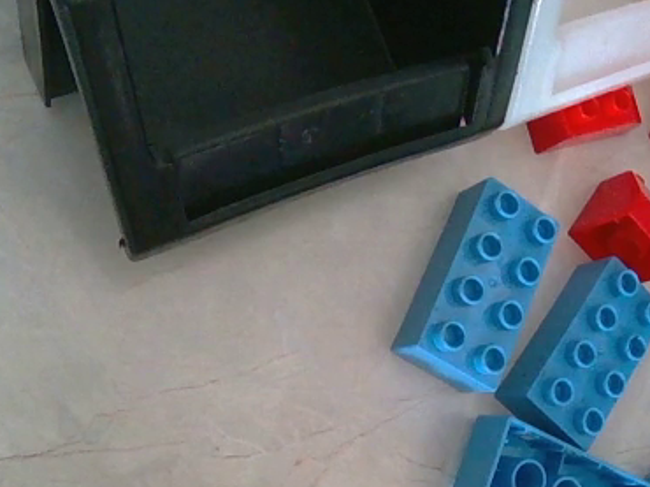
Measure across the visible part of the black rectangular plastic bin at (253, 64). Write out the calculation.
Physical size ≈ 12.9 cm
Edges: (39, 89), (510, 89)
Size in the image = 510 - 39 = 471 px
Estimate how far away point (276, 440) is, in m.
0.209
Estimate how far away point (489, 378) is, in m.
0.218
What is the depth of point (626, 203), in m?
0.239
